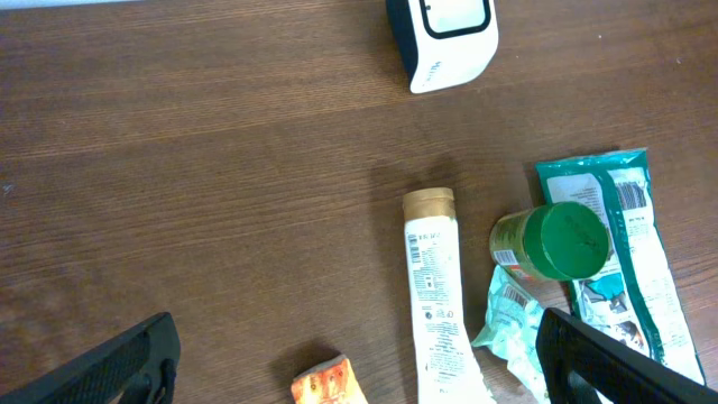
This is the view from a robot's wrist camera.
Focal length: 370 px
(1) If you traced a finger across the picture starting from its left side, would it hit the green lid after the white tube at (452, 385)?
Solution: Yes.
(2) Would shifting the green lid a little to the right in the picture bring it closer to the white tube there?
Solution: No.
